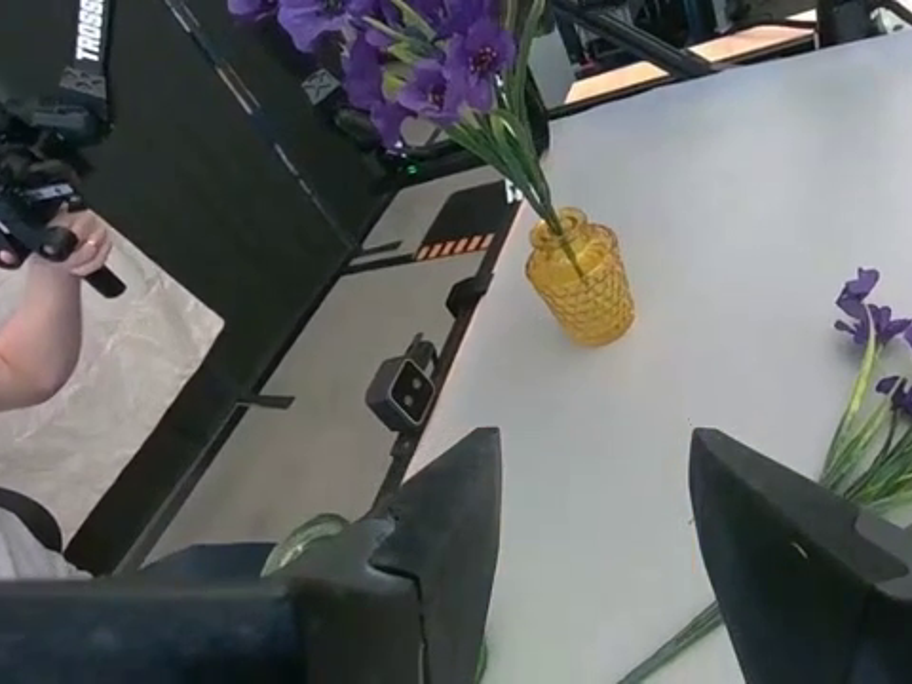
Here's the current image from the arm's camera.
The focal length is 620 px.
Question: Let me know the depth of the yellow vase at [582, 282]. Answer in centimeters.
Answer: It's about 46.9 centimeters away.

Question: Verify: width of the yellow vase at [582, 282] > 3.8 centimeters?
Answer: yep

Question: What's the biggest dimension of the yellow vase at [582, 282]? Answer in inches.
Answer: Maybe 4.0 inches.

